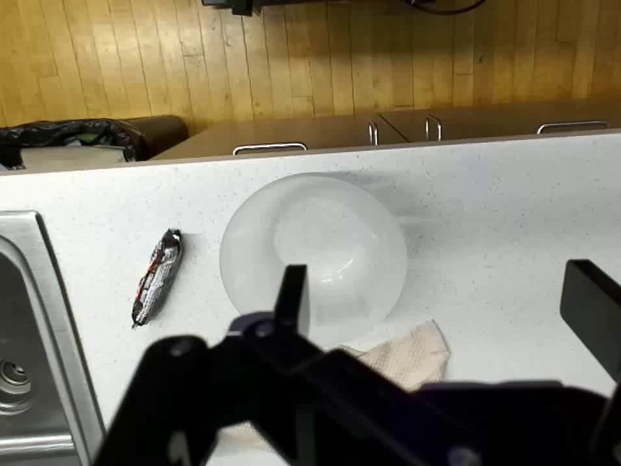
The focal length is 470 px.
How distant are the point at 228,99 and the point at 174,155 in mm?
511

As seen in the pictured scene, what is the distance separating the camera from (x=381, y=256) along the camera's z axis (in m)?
0.55

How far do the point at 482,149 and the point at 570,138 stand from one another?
102 mm

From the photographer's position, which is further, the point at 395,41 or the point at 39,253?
the point at 395,41

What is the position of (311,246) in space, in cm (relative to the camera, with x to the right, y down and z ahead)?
(0.2, 1.7, 58.7)

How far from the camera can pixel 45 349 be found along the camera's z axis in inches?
25.19

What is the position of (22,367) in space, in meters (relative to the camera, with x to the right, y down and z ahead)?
(-0.391, 0.184, 0.679)

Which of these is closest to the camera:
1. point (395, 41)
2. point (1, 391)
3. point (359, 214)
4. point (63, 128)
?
point (359, 214)

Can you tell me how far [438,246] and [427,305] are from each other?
0.08m

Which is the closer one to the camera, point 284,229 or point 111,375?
point 284,229

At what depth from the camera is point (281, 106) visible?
1363 mm

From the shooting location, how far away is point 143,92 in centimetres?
138.5

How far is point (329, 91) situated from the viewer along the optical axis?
4.398ft

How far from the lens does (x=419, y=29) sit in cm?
127.2

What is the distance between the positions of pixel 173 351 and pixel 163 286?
1.731ft

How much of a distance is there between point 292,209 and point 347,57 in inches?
34.65

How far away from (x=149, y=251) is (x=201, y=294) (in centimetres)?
8.3

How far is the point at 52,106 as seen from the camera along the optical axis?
1.42 meters

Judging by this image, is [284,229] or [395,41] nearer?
[284,229]

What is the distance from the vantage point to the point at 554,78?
129.7 centimetres

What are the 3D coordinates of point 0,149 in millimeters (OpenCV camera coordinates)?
(-597, -161, 970)

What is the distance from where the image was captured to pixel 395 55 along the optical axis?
1.30m

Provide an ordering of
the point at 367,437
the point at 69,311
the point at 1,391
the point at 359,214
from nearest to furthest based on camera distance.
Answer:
the point at 367,437 < the point at 359,214 < the point at 69,311 < the point at 1,391
